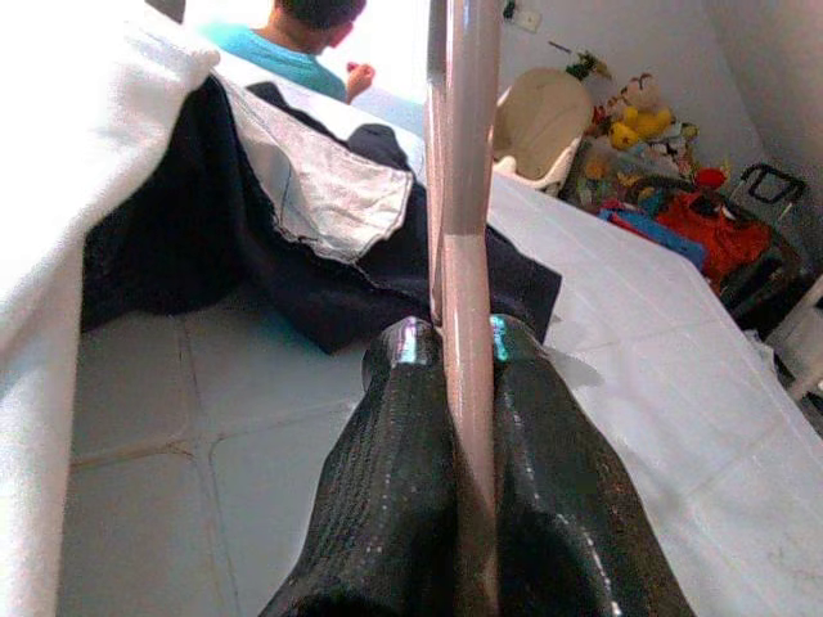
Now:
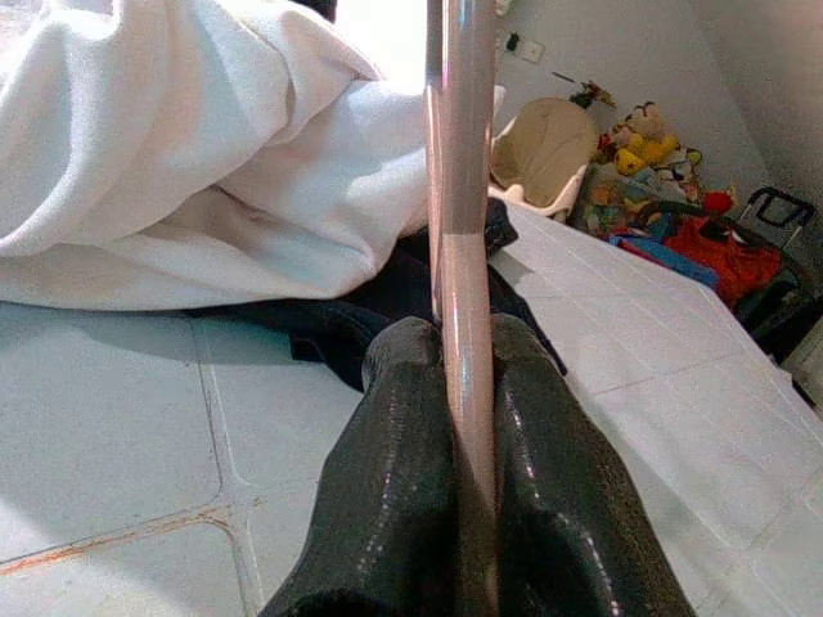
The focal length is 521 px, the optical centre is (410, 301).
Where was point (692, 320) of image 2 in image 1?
[669, 290]
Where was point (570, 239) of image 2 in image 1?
[554, 209]
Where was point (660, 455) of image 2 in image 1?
[620, 412]
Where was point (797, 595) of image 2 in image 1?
[733, 536]
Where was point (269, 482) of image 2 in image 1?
[234, 420]
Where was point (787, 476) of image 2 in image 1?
[742, 434]
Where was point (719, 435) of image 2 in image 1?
[681, 396]
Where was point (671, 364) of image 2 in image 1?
[642, 330]
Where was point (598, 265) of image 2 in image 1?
[580, 235]
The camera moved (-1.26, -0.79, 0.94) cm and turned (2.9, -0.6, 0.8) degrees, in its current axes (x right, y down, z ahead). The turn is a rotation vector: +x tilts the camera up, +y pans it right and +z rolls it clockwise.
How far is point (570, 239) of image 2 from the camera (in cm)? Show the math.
Match in image 1: (554, 209)
Lens distortion: small
Without the rotation = (554, 209) rotated by (-2.9, 0.6, -0.8) degrees = (558, 234)
Shift in x = 558 − 570 = -12 px
Pixels from centre = 558 − 410 = 148 px
Depth = (focal length × move right − pixels from centre × move ahead) / shift = (521 × (-1.26) − 148 × 0.94) / (-12) = (-656.46 − 139.12) / (-12) = -795.58 / (-12) = 66.3 cm
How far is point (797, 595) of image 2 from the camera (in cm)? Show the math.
Match in image 1: (733, 536)
Lens distortion: small
Without the rotation = (733, 536) rotated by (-2.9, 0.6, -0.8) degrees = (752, 565)
Shift in x = 752 − 797 = -45 px
Pixels from centre = 752 − 410 = 342 px
Depth = (focal length × move right − pixels from centre × move ahead) / shift = (521 × (-1.26) − 342 × 0.94) / (-45) = (-656.46 − 321.48) / (-45) = -977.94 / (-45) = 21.7 cm
